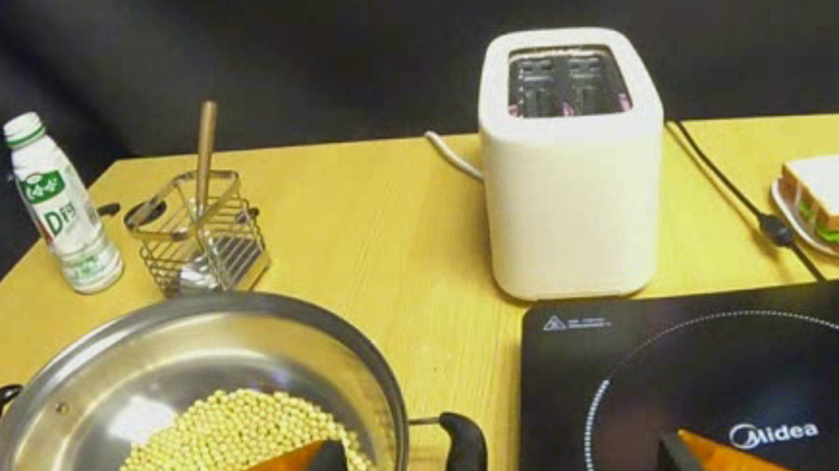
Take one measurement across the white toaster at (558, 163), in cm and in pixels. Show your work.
Physical size ~ 12.4 cm
Edges: (479, 166), (660, 160)
Size in the image = sqrt((660 - 479)**2 + (166 - 160)**2) = 181 px
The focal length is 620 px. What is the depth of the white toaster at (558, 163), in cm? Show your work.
Distance from the camera = focal length * physical size / size in the image = 620 * 12.4 / 181 = 42.5 cm
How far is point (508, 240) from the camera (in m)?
0.457
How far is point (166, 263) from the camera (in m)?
0.559
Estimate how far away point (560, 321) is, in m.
0.399
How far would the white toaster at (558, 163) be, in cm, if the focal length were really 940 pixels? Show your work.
Distance from the camera = focal length * physical size / size in the image = 940 * 12.4 / 181 = 64.4 cm
